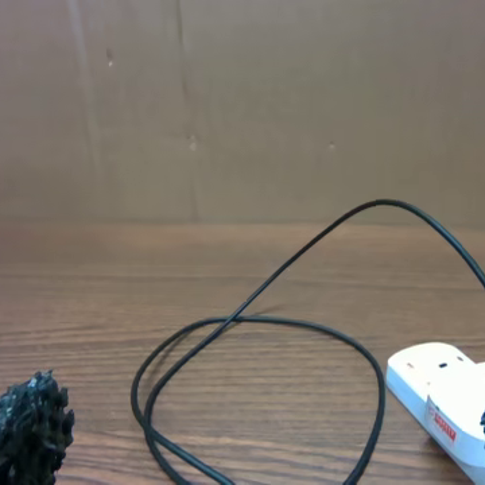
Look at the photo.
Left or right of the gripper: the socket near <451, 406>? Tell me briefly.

Going by the photo, right.

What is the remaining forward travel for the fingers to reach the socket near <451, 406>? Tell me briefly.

12.5 cm along the approach axis.

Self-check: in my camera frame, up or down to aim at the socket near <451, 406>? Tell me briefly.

The answer is down.

